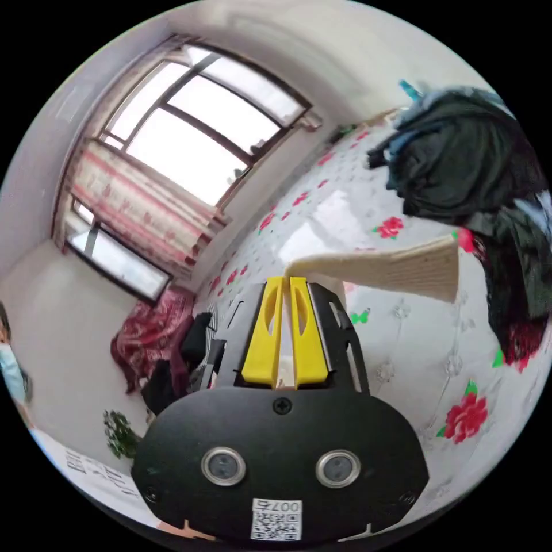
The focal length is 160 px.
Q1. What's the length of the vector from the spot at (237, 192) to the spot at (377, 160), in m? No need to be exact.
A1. about 1.29 m

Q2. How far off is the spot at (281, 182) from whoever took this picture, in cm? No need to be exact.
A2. about 149 cm

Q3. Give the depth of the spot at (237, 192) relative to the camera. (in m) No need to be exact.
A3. about 1.44 m

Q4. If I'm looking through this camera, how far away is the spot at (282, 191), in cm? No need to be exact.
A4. about 147 cm

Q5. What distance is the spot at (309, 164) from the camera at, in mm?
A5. about 1413 mm

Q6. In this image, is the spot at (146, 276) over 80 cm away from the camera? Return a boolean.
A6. true

